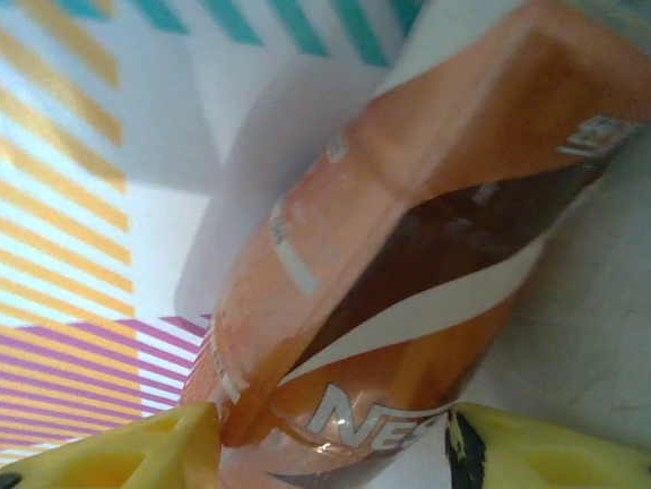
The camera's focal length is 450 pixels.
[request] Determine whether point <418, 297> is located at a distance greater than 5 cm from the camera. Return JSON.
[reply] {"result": true}
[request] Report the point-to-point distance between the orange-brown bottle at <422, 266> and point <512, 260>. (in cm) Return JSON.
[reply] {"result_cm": 1.5}
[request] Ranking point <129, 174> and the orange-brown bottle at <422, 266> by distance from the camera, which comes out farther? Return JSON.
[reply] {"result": "point <129, 174>"}
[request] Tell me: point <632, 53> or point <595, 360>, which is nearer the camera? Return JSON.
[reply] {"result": "point <632, 53>"}
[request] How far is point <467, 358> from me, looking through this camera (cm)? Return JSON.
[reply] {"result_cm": 7.7}
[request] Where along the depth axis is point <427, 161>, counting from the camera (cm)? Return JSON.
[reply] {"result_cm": 6.1}
